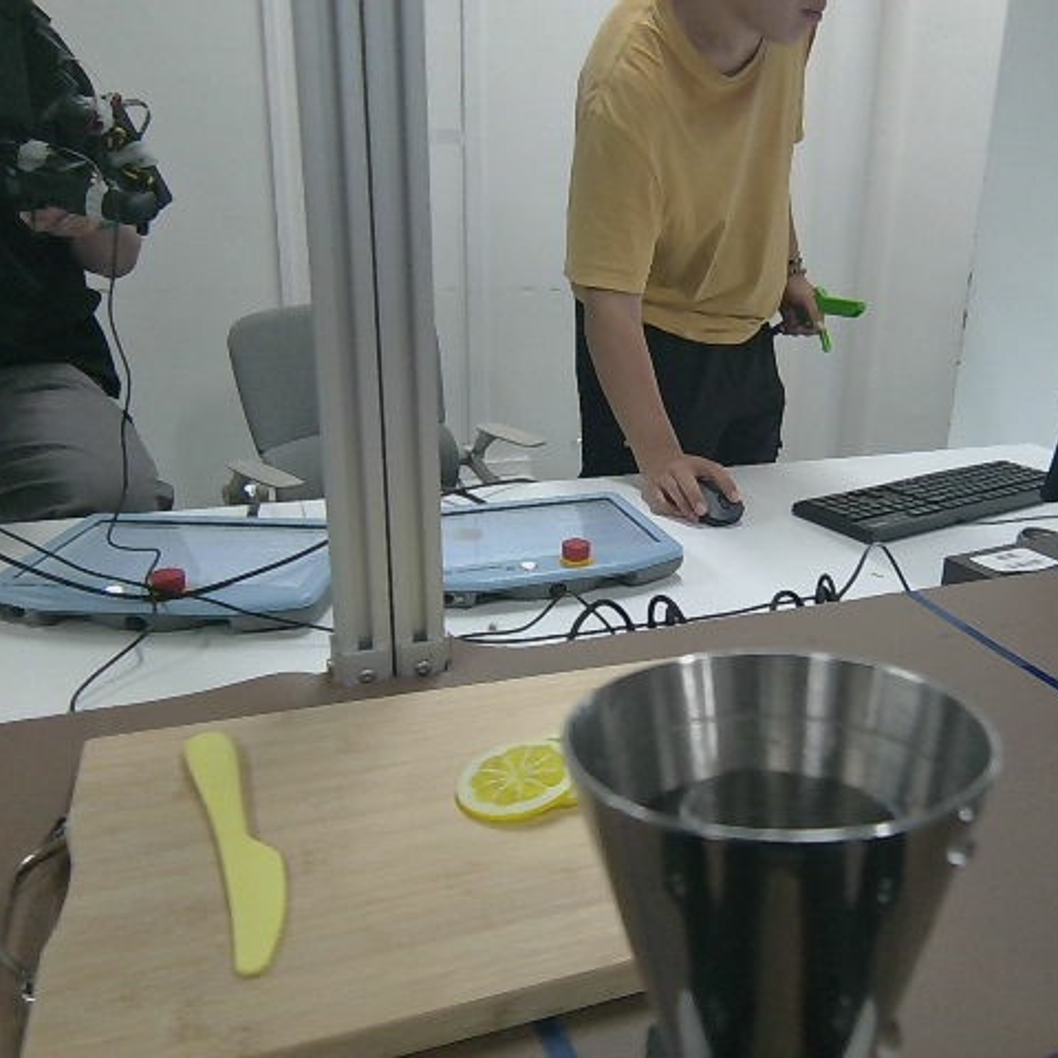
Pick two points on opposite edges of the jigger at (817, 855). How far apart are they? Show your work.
Real span ≈ 4.0 cm
Endpoints: (602, 855), (966, 855)
Span in the image = 966 - 602 = 364 px
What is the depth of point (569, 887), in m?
0.43
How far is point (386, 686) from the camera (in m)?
0.60
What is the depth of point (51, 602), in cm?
89.0
